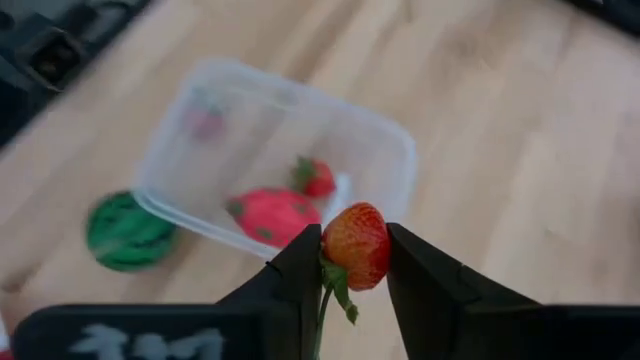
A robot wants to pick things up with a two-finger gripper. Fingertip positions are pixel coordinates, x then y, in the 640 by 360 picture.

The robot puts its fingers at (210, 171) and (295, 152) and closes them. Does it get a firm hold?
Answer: No

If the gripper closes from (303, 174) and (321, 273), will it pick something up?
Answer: No

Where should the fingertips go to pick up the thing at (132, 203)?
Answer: [[156, 291], [159, 180]]

